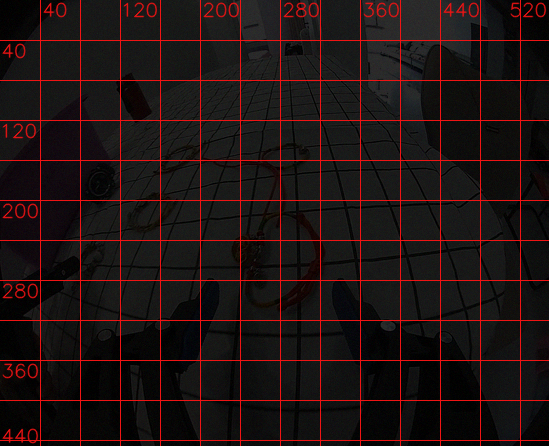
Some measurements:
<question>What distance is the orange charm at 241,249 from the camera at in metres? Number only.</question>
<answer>0.143</answer>
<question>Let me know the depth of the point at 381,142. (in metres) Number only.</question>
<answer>0.205</answer>
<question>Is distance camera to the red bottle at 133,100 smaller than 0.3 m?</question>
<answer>Nope</answer>
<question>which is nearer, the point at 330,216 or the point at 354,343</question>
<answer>point at 354,343</answer>
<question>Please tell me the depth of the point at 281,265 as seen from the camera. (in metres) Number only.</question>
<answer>0.144</answer>
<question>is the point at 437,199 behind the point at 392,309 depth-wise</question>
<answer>Yep</answer>
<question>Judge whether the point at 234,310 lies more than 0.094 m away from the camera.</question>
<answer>Yep</answer>
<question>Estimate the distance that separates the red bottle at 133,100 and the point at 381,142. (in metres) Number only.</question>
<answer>0.726</answer>
